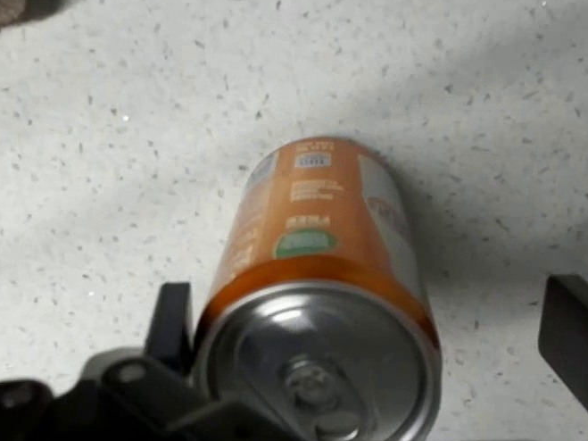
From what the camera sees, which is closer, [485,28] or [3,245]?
[485,28]

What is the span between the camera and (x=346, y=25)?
212 mm

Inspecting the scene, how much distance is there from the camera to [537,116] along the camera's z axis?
0.722 ft

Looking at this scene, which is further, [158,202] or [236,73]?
[158,202]

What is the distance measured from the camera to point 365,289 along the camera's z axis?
0.135m

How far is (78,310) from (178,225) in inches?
2.34

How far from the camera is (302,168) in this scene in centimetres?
19.6

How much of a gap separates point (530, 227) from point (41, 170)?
0.585 feet

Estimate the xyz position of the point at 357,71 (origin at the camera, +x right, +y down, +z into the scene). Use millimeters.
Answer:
(20, -49, 218)

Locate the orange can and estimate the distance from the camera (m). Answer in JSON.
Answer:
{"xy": [318, 274], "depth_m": 0.136}

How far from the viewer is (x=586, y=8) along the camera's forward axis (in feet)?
0.677

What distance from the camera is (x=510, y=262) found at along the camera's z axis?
24.1cm

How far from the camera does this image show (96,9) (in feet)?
0.703

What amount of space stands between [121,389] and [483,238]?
165 mm

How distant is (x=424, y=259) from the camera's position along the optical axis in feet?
0.795

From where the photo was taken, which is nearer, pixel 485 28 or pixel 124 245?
pixel 485 28

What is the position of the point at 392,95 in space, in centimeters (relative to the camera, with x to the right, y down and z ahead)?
(3.2, -4.1, 22.0)

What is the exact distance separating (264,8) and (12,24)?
0.087 metres
